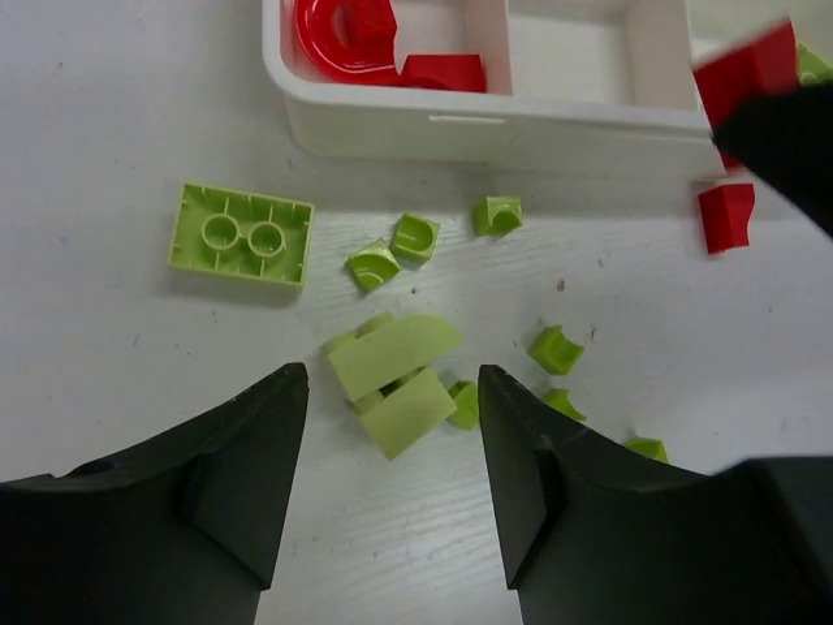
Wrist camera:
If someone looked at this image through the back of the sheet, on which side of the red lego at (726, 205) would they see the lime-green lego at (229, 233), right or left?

right

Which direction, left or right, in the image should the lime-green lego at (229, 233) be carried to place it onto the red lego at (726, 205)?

right

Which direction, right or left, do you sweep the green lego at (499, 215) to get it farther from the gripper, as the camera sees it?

right

